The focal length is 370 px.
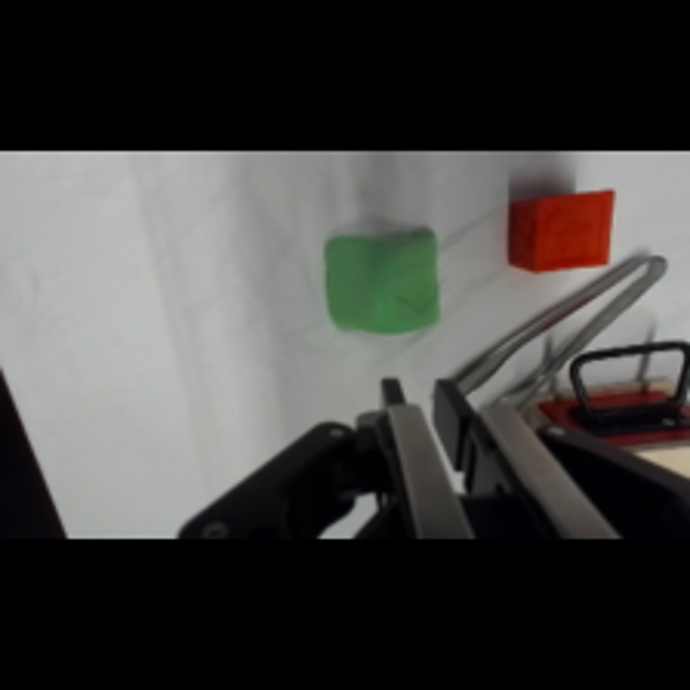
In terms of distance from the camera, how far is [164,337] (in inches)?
14.18

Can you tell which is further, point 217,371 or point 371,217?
point 217,371

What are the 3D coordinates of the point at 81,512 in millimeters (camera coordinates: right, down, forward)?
(-300, 186, 423)

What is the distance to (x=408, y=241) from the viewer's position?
0.994 ft

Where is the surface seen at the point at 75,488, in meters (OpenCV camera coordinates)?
(-0.300, 0.154, 0.413)

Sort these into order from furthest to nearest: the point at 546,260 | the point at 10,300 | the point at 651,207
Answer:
the point at 10,300 > the point at 651,207 > the point at 546,260

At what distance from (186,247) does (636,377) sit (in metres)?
0.446

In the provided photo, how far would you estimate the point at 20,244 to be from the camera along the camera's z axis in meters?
0.336

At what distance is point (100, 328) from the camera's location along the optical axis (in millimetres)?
358

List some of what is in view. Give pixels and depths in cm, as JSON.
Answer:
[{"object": "red block", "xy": [562, 229], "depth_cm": 28.2}, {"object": "green triangle", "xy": [383, 278], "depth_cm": 29.4}]

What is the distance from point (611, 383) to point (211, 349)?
0.395 m

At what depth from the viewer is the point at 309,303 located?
1.145 ft

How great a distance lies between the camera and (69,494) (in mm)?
415

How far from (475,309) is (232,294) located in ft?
0.747

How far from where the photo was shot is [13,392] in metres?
0.379

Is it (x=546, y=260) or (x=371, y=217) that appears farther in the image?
(x=371, y=217)

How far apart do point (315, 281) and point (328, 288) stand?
0.058 feet

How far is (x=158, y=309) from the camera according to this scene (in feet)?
1.156
